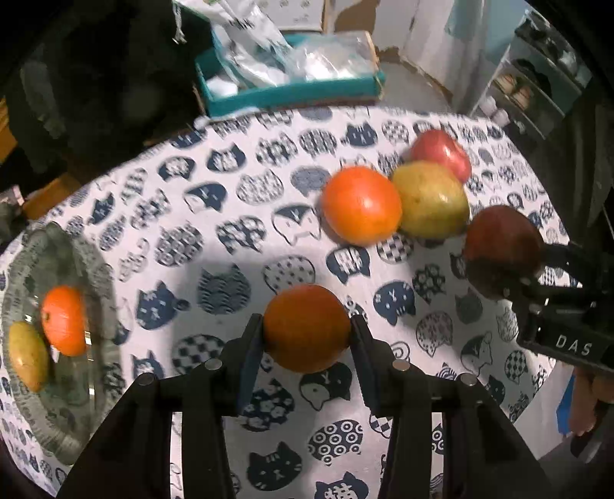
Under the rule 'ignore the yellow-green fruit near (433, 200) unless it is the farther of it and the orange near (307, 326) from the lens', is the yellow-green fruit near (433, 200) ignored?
no
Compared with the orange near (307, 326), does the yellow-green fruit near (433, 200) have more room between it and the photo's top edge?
no
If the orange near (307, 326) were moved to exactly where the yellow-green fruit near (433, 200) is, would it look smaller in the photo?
yes
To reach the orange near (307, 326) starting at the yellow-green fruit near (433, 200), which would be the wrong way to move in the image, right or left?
right
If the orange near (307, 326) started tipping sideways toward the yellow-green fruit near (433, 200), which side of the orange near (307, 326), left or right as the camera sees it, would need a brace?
right
